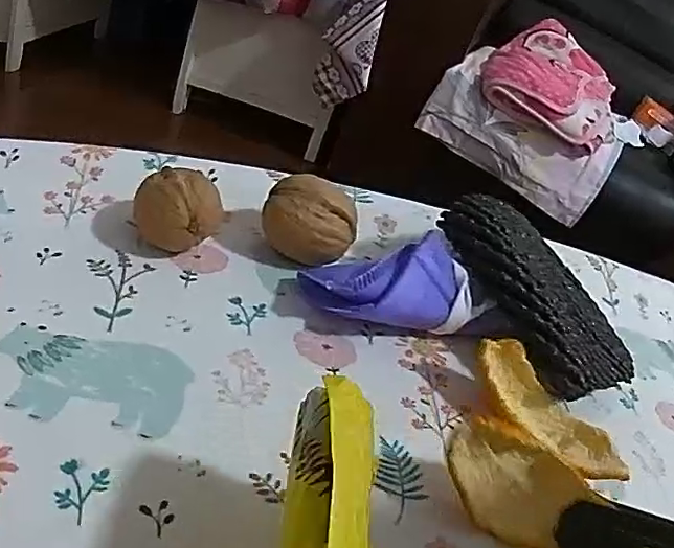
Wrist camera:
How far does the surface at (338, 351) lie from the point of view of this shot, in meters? 0.233
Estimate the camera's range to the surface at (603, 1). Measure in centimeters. 151.4
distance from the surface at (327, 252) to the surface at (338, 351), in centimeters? 4.5
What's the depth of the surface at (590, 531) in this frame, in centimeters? 17.0
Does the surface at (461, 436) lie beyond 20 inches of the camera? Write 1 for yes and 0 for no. 0
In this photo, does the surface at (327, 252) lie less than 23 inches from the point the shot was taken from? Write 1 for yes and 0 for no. 1
